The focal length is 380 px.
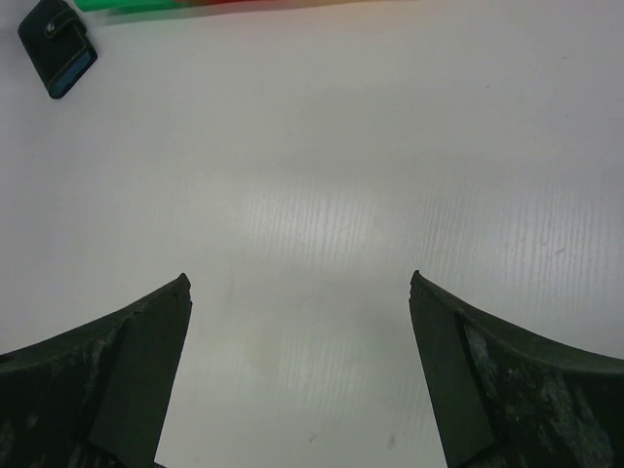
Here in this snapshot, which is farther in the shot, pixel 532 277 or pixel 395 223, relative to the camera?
pixel 395 223

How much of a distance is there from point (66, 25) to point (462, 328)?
20.23 inches

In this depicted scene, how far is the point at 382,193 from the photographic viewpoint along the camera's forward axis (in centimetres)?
29.7

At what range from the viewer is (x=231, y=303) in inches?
13.12

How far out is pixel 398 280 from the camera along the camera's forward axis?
0.940 ft

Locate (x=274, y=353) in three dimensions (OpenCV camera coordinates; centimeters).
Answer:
(-3.3, 9.6, 31.4)

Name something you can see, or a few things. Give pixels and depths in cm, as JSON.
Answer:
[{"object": "card holder", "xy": [58, 34], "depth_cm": 42.0}]

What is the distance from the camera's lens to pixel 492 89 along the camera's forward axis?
277 mm

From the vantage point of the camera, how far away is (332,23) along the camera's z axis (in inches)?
12.92

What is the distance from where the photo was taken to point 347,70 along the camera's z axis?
1.045 feet

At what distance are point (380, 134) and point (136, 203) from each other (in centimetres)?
24.9

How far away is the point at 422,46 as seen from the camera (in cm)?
29.9

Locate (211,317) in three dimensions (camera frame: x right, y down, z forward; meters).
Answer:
(-0.092, 0.072, 0.339)

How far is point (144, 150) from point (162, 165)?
0.097ft

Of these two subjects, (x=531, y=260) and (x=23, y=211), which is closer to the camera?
(x=531, y=260)

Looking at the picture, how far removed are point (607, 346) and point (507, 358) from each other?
0.735ft

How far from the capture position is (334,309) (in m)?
0.30

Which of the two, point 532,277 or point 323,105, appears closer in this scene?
point 532,277
